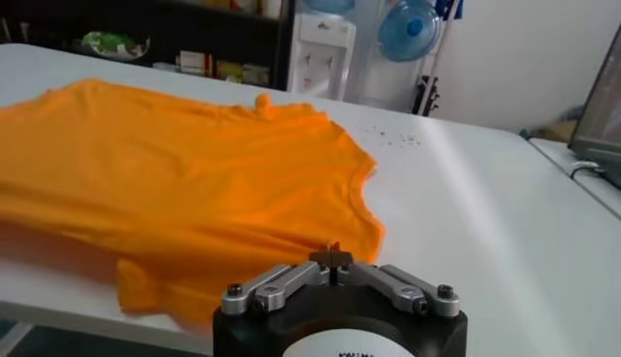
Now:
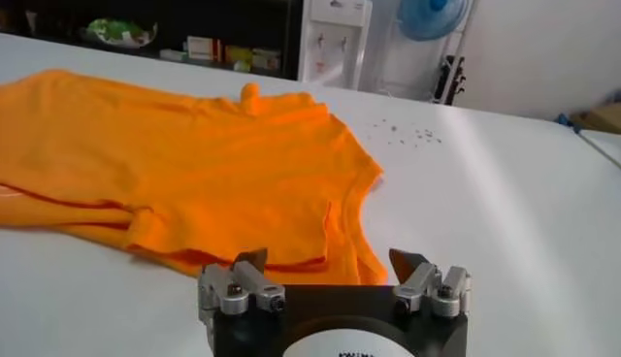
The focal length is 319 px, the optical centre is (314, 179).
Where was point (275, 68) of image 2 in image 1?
[264, 82]
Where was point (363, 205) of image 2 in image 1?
[363, 186]
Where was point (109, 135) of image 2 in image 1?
[153, 133]
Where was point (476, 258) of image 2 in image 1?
[449, 223]
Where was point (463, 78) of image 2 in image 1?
[437, 95]
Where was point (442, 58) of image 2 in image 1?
[419, 78]
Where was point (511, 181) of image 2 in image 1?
[476, 174]
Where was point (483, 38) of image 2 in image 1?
[454, 60]
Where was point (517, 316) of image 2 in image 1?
[477, 258]
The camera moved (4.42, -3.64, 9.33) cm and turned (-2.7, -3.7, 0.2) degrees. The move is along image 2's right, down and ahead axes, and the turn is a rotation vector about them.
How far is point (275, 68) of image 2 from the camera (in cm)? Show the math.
In image 1: (264, 82)
Lens distortion: small
With the camera's turn undone = (264, 82) rotated by (2.7, 3.7, -0.2) degrees = (284, 66)
Shift in x = 284 - 275 = 9 px, too small to triangulate
Depth by eye: about 178.9 cm
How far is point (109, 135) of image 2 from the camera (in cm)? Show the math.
In image 1: (153, 133)
Lens distortion: small
With the camera's turn undone = (153, 133) rotated by (2.7, 3.7, -0.2) degrees = (177, 120)
Shift in x = 177 - 109 = 68 px
Pixels from centre = 177 - 314 = -137 px
Depth = (focal length * move right - pixels from centre * move ahead) / shift = (319 * 4.42 - (-137) * 9.33) / 68 = (1409.98 - (-1278.21)) / 68 = 2688.19 / 68 = 39.5 cm
